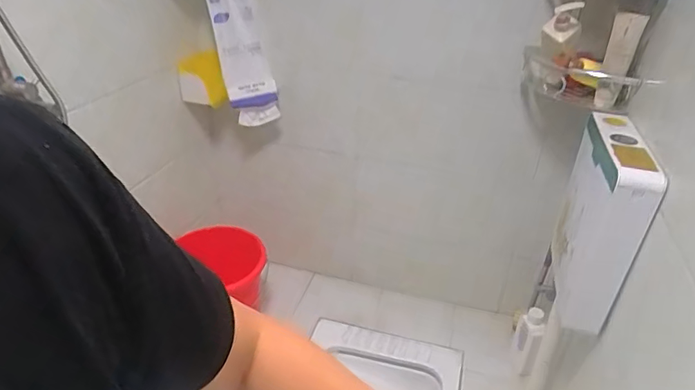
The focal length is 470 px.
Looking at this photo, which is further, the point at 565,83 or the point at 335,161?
the point at 335,161

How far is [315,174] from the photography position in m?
1.970

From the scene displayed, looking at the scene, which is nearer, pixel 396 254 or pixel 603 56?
pixel 603 56

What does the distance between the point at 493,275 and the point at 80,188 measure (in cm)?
188.1

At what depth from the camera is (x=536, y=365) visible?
165.9 centimetres

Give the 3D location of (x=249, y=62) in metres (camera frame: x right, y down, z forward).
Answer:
(-0.337, -0.458, 1.633)

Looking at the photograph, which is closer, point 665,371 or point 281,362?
point 281,362

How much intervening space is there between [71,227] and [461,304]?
198.5 centimetres

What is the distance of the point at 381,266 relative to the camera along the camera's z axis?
2143 millimetres

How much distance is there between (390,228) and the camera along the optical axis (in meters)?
2.009

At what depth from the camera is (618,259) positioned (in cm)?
103.2

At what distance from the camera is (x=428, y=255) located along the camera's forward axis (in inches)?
79.93

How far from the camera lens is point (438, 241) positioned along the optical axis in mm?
1993

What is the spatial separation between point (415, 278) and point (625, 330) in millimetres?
1097

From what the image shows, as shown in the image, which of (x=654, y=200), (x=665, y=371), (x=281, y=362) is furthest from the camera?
(x=665, y=371)

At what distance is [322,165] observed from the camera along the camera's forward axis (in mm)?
1920

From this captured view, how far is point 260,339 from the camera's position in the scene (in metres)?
0.380

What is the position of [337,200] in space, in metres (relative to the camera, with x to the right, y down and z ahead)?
(-0.041, 0.024, 2.012)

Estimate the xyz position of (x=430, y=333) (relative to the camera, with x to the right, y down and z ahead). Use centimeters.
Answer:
(35.7, 59.3, 201.1)

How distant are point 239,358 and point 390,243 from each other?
171.4cm

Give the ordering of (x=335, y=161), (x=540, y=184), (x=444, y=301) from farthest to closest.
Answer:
(x=444, y=301) → (x=335, y=161) → (x=540, y=184)

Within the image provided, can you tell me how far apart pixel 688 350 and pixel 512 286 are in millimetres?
906

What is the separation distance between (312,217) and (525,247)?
909 mm
